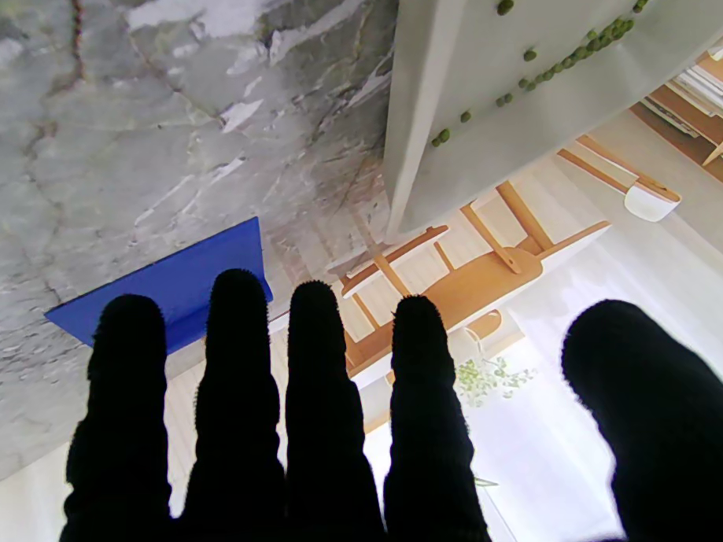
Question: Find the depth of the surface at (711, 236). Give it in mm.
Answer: Maybe 484 millimeters.

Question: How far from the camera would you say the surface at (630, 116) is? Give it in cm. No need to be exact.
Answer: Approximately 56 centimeters.

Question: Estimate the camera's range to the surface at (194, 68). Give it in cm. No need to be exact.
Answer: That's 12 centimeters.

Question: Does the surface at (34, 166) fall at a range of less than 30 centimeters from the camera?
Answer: Yes

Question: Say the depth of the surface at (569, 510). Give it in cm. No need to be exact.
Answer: About 41 centimeters.

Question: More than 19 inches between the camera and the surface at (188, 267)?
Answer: No

